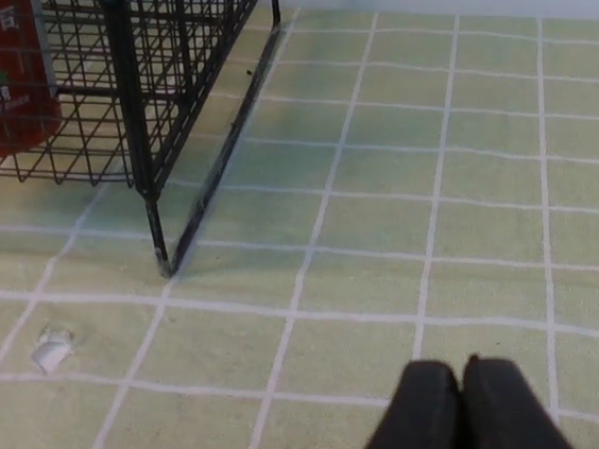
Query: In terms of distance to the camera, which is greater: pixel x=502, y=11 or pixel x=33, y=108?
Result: pixel x=502, y=11
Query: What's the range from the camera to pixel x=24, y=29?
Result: About 0.391 meters from the camera.
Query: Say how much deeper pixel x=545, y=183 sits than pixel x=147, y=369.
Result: Depth difference is 0.079 meters.
